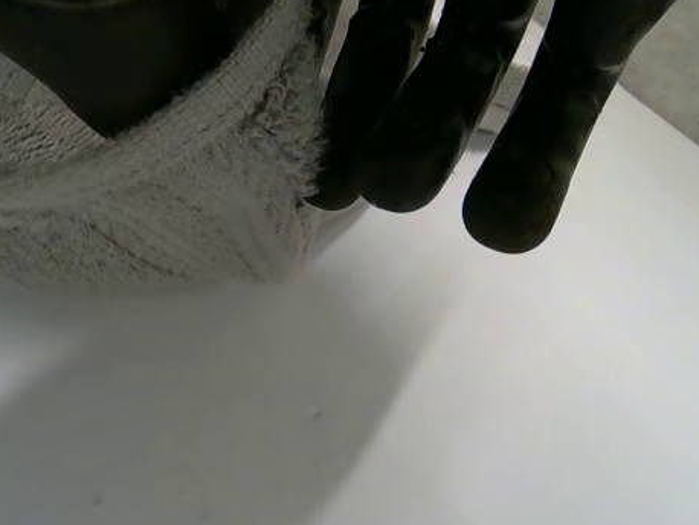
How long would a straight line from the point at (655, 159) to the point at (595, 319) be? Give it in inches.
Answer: Approx. 9.7 inches.
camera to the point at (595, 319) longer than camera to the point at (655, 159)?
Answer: No.
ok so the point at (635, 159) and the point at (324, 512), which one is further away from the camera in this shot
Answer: The point at (635, 159).
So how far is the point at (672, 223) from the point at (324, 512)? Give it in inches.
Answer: Approx. 14.1 inches.
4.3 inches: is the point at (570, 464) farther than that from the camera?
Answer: Yes.
